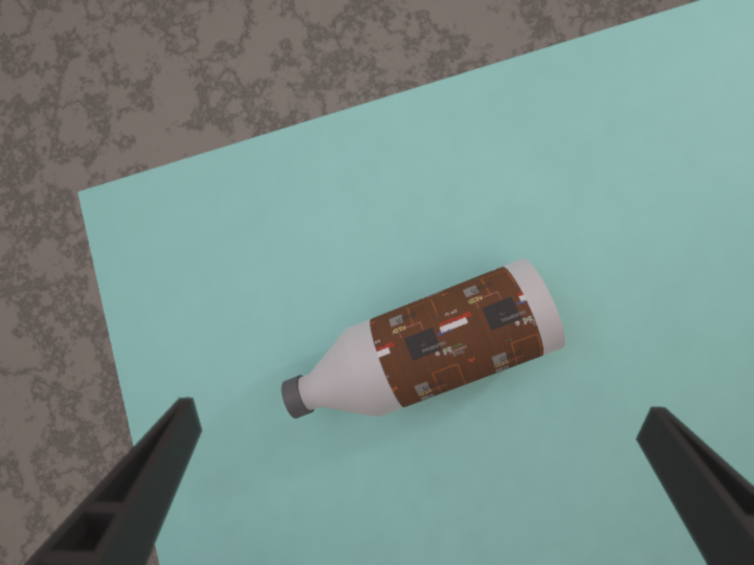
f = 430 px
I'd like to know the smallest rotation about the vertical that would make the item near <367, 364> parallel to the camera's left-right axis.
about 22 deg

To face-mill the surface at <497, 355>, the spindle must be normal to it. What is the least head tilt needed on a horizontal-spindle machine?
about 57 deg

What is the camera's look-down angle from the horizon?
about 83 deg

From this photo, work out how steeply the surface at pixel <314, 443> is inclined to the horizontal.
about 0 deg

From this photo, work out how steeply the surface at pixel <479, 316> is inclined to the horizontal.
about 17 deg

